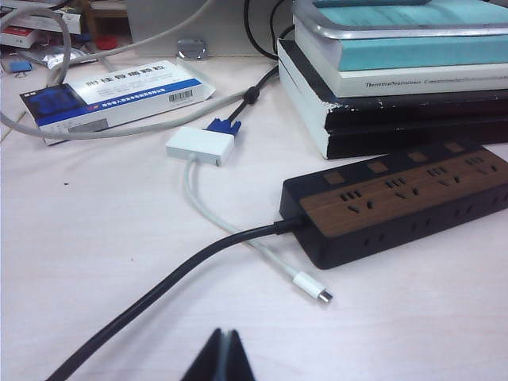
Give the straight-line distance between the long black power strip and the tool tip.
roughly 8.2 inches

